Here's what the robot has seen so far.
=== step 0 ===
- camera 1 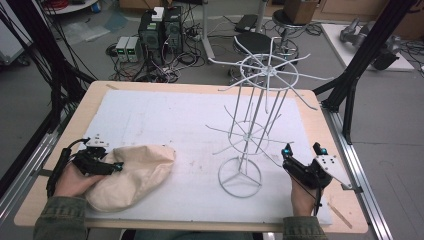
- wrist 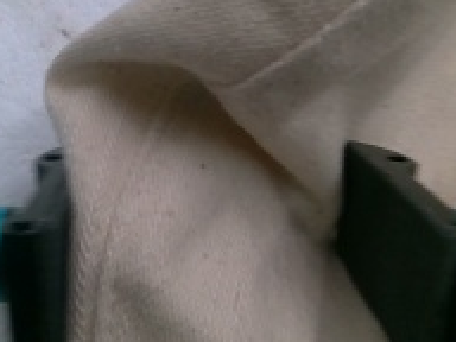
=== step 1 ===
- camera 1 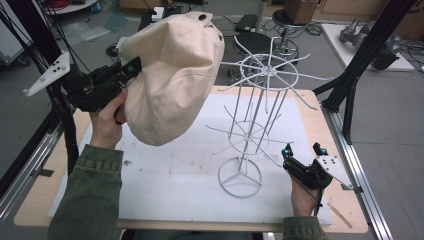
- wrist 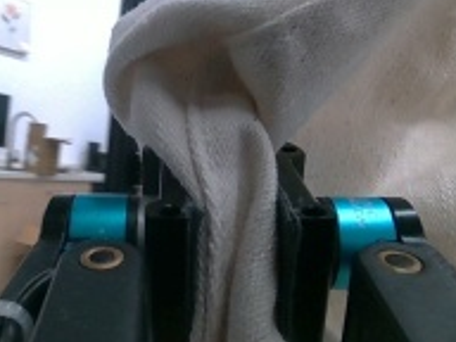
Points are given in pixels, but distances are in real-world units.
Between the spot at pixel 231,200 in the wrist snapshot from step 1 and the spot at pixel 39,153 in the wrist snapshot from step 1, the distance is 356.6 centimeters.
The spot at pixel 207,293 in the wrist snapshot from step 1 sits 9.1 centimeters from the camera.
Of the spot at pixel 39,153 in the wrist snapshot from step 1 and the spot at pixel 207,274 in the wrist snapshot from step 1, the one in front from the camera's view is the spot at pixel 207,274 in the wrist snapshot from step 1.
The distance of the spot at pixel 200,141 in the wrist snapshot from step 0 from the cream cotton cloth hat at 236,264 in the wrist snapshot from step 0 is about 2.4 centimeters.
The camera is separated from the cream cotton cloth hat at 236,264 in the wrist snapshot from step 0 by 9.5 centimeters.
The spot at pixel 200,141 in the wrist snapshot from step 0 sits 9.9 centimeters from the camera.
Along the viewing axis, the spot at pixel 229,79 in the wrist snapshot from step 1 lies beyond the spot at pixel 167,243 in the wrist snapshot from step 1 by 2.2 centimeters.
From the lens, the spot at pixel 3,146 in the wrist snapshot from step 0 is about 11.1 centimeters away.
